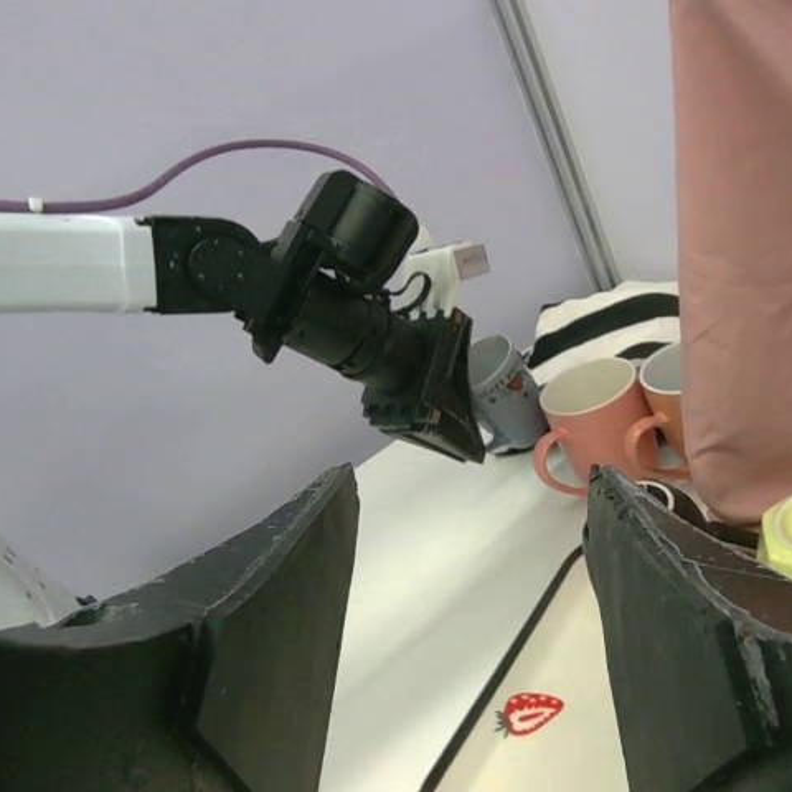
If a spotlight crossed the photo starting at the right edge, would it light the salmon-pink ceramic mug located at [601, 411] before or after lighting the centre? before
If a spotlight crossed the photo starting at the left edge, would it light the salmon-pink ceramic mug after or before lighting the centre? after
